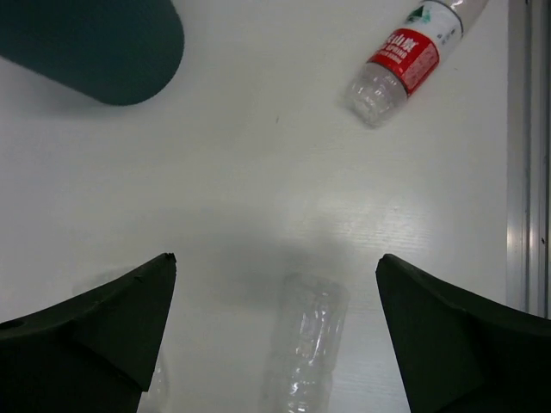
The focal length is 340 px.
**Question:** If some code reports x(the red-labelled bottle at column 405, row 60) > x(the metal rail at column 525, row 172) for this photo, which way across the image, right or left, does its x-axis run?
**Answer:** left

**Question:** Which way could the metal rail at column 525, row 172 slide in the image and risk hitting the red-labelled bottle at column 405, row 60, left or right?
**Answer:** left

